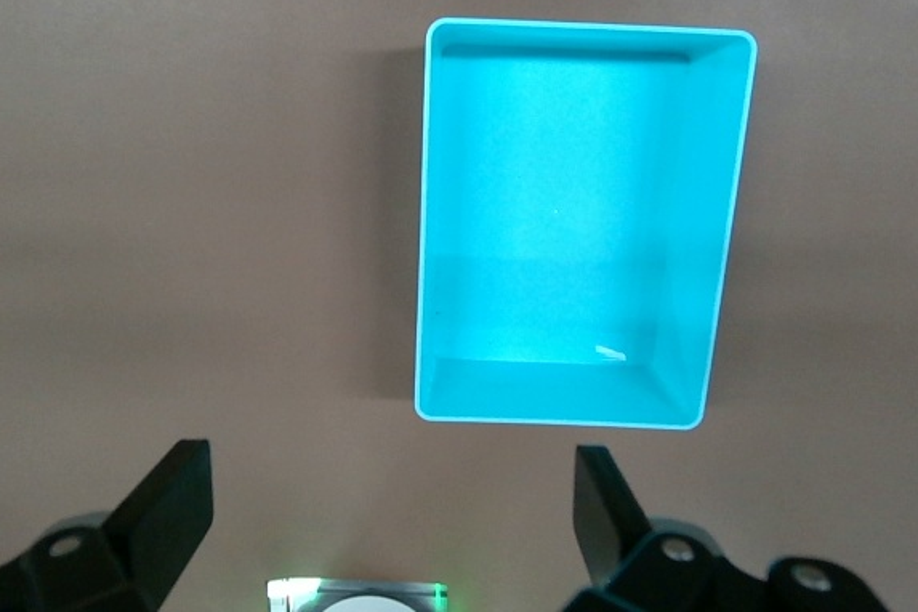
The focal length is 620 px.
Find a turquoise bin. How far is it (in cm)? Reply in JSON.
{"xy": [583, 143], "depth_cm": 57.4}
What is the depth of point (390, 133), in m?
0.575
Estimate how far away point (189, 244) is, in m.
0.599
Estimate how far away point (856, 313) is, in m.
0.606
